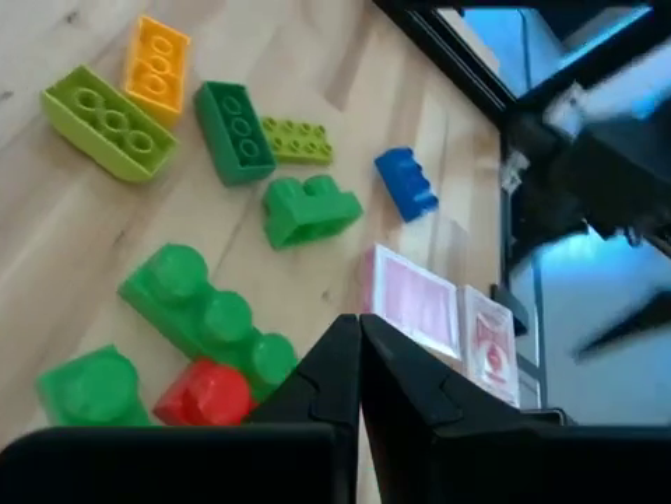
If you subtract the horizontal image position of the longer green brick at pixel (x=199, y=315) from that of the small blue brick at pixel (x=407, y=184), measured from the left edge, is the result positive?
yes
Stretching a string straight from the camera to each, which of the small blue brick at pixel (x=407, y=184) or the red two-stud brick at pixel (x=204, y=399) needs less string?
the red two-stud brick
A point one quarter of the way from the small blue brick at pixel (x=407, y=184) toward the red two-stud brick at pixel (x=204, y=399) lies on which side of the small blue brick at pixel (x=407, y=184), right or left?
left
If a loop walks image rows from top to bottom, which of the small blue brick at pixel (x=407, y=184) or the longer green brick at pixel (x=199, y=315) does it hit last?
the longer green brick
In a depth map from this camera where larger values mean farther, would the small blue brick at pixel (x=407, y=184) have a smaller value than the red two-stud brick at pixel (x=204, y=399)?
no
